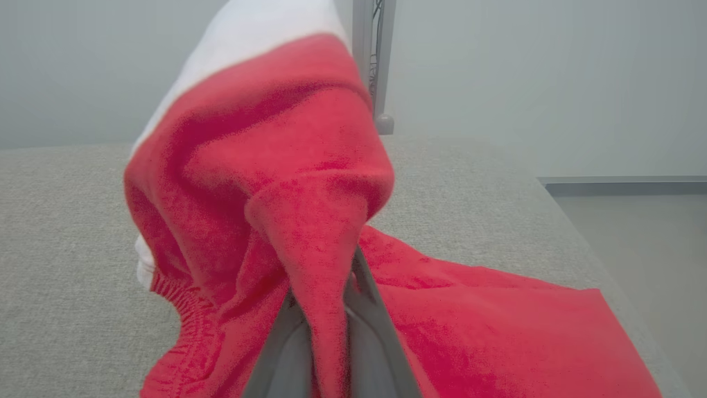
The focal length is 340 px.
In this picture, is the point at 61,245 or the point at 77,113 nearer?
the point at 61,245

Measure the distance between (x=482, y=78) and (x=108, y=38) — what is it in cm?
65.3

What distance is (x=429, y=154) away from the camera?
1.265 ft

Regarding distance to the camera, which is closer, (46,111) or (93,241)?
(93,241)

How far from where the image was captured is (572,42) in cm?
62.1

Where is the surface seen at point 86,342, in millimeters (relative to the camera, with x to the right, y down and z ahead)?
(-163, 87, 188)

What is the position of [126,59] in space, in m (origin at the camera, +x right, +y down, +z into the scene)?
(-0.394, -0.244, 0.575)

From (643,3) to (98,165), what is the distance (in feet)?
2.691

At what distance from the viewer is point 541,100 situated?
2.258 ft

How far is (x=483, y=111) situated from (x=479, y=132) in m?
0.046

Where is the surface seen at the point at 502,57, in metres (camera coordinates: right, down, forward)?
(0.260, -0.246, 0.632)

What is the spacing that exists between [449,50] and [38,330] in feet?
2.143

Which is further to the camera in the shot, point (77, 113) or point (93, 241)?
point (77, 113)

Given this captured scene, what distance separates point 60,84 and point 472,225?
2.428ft

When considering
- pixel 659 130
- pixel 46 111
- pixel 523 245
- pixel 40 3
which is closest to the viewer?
pixel 523 245

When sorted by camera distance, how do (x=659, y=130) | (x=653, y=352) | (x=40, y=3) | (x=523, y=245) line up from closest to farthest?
(x=653, y=352)
(x=523, y=245)
(x=40, y=3)
(x=659, y=130)

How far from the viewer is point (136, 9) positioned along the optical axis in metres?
0.529

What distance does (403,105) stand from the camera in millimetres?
678

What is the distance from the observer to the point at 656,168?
822mm

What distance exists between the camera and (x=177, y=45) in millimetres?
570

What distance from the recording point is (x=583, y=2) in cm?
57.8

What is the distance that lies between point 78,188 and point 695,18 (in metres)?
0.929

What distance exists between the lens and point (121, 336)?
0.193 m
